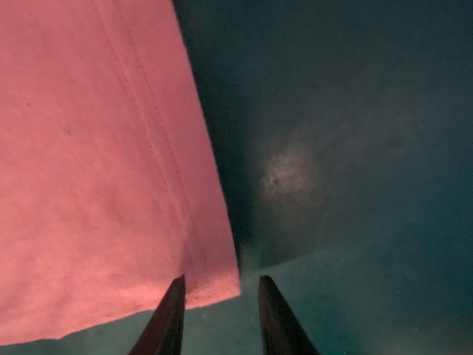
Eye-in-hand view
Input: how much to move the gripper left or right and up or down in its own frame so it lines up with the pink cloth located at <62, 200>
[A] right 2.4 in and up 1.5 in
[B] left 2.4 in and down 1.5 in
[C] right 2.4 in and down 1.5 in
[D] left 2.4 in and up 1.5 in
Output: D
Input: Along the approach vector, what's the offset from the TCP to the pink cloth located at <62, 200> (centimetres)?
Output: 1.0 cm
